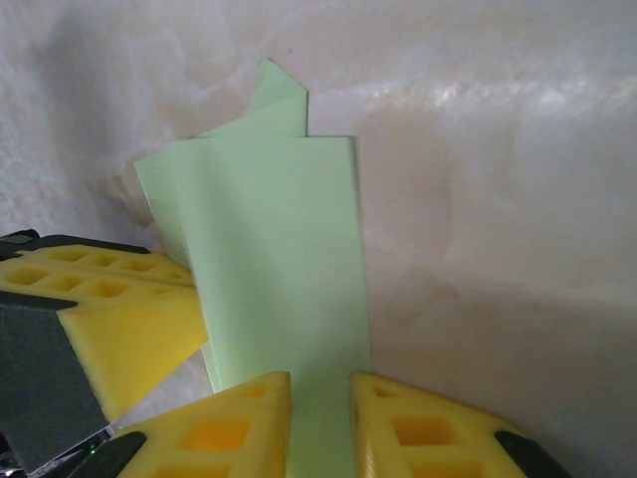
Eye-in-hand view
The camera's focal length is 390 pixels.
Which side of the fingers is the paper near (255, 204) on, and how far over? 1.6 cm to the left
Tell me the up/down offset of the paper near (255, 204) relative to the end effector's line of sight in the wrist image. 3.9 cm up
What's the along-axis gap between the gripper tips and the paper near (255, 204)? 2.1 cm
